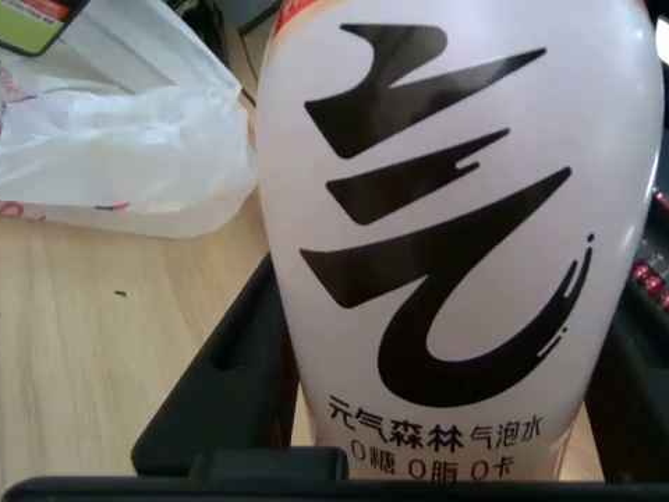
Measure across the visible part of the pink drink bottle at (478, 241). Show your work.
Actual span ≈ 6.1 cm
Opposite edges: (269, 241), (640, 241)
Span in the image = 640 - 269 = 371 px
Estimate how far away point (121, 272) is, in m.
0.23
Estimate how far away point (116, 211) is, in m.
0.22
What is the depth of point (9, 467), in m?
0.13
